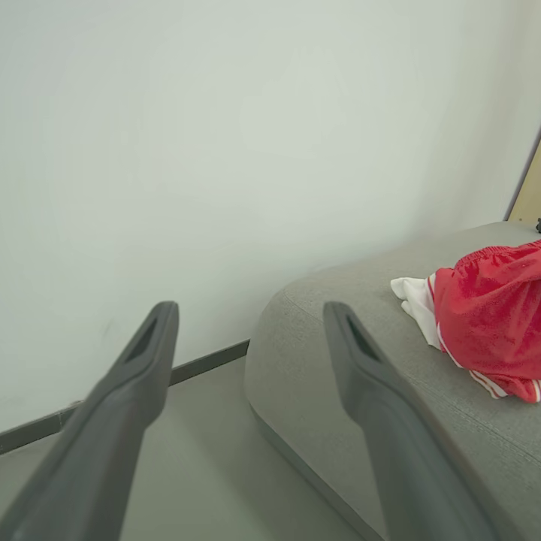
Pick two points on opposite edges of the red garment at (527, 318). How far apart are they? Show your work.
Real span ≈ 16.5 cm
Endpoints: (521, 397), (534, 242)
Span in pixels = √((534 − 521)² + (397 − 242)²) = 156 px
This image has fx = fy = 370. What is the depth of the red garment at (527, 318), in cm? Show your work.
Distance = focal length × real span / span in pixels = 370 × 16.5 / 156 = 39.1 cm
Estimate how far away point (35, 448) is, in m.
0.663
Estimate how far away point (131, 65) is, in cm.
54.3
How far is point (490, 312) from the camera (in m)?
0.375
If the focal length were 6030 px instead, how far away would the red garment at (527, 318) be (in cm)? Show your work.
Distance = focal length × real span / span in pixels = 6030 × 16.5 / 156 = 637.8 cm
